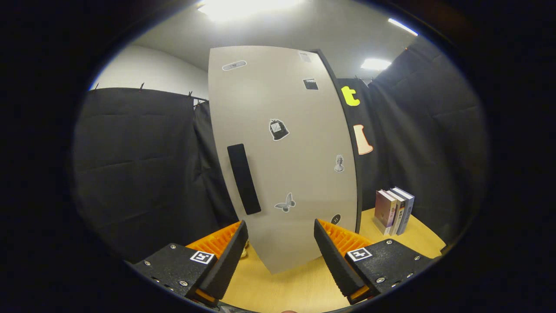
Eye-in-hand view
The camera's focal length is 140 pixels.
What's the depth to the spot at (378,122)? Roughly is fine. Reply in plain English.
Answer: Roughly 1011 millimetres.
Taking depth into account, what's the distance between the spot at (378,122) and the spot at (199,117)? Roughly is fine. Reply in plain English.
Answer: They're about 1570 millimetres apart.
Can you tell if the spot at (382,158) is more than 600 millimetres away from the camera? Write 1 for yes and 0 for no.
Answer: 1
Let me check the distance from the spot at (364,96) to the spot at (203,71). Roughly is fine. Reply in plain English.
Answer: Looks like 2214 millimetres.
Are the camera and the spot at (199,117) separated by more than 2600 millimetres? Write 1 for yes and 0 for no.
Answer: 0
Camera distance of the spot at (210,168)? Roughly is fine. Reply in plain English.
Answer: Approximately 973 millimetres.
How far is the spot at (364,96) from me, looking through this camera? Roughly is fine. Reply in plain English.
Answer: I'd say 1071 millimetres.
